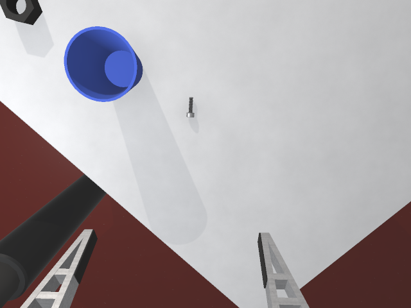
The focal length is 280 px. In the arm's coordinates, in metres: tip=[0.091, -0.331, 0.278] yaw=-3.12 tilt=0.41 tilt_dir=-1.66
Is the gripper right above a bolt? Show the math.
Bolt: at (190, 109)
Where the gripper would land: (191, 135)
Offset right in the picture: about -0.001 m
Offset up in the picture: about 0.038 m
Picture right, in the arm's axes = (cos(yaw), sin(yaw)) = (cos(-3.12), sin(-3.12)) = (-1.000, -0.022)
Picture up, in the arm's axes = (-sin(yaw), cos(yaw)) = (0.022, -1.000)
Move = offset right * picture right + offset up * picture up = -0.001 * (-1.000, -0.022) + 0.038 * (0.022, -1.000) = (0.002, -0.038) m
Target = tip + move = (0.091, -0.331) + (0.002, -0.038) = (0.093, -0.369) m
Distance to move = sqrt(0.002^2 + (-0.038)^2) = 0.038 m
Lined up (within 0.02 m)? 0.038 >= 0.02, so no
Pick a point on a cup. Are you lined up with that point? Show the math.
Cup: at (101, 64)
Where the gripper would land: (191, 135)
Offset right in the picture: about -0.120 m
Offset up in the picture: about 0.098 m
Picture right, in the arm's axes = (cos(yaw), sin(yaw)) = (cos(-3.12), sin(-3.12)) = (-1.000, -0.022)
Picture up, in the arm's axes = (-sin(yaw), cos(yaw)) = (0.022, -1.000)
Move = offset right * picture right + offset up * picture up = -0.120 * (-1.000, -0.022) + 0.098 * (0.022, -1.000) = (0.122, -0.095) m
Target = tip + move = (0.091, -0.331) + (0.122, -0.095) = (0.213, -0.426) m
Distance to move = sqrt(0.122^2 + (-0.095)^2) = 0.155 m
Lined up (within 0.02 m)? 0.155 >= 0.02, so no
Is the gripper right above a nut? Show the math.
Nut: at (24, 17)
Where the gripper would land: (191, 135)
Offset right in the picture: about -0.210 m
Offset up in the picture: about 0.154 m
Picture right, in the arm's axes = (cos(yaw), sin(yaw)) = (cos(-3.12), sin(-3.12)) = (-1.000, -0.022)
Picture up, in the arm's axes = (-sin(yaw), cos(yaw)) = (0.022, -1.000)
Move = offset right * picture right + offset up * picture up = -0.210 * (-1.000, -0.022) + 0.154 * (0.022, -1.000) = (0.213, -0.149) m
Target = tip + move = (0.091, -0.331) + (0.213, -0.149) = (0.304, -0.480) m
Distance to move = sqrt(0.213^2 + (-0.149)^2) = 0.260 m
Lined up (within 0.02 m)? 0.260 >= 0.02, so no
